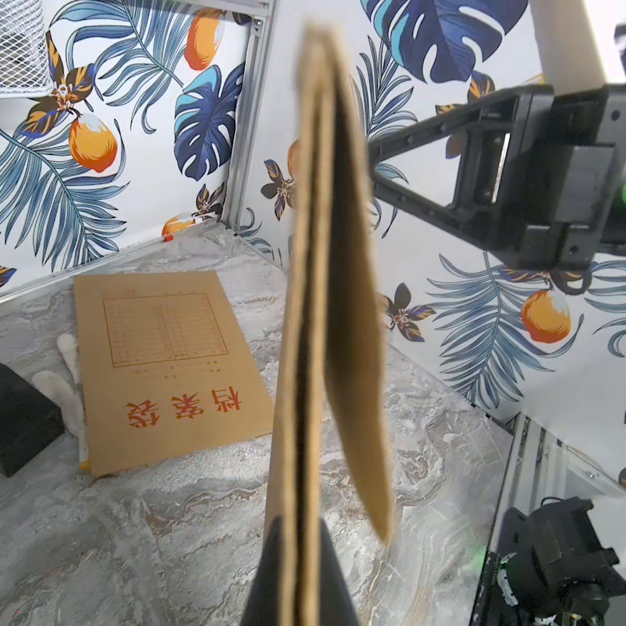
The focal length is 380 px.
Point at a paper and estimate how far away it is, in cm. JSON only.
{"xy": [175, 393], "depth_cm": 51.9}
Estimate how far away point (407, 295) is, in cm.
75.3
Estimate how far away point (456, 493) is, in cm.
55.0
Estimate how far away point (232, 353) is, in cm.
59.7
